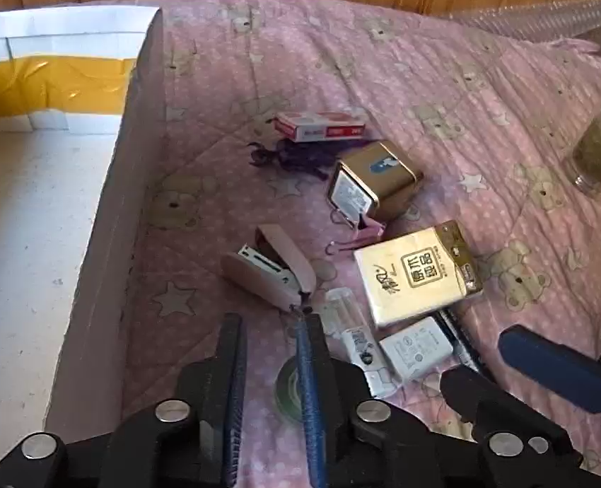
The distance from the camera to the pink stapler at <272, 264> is 28 centimeters.
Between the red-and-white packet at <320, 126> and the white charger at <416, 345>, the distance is 19 centimeters.
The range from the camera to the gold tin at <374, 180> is 30 centimeters.
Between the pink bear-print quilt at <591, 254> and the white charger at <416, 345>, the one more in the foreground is the white charger.
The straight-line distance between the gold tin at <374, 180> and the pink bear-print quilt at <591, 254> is 25 centimeters.
